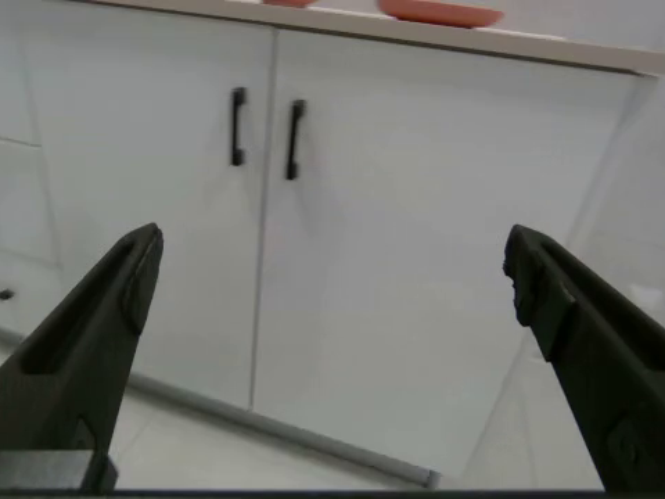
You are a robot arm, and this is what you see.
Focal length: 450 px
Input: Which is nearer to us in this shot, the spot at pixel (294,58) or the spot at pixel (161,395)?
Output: the spot at pixel (294,58)
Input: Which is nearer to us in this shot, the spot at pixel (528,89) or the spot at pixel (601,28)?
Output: the spot at pixel (528,89)
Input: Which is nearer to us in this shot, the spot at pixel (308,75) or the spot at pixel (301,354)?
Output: the spot at pixel (308,75)
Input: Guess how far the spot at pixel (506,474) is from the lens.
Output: 903 mm
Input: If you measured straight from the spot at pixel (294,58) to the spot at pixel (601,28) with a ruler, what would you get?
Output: 763 mm
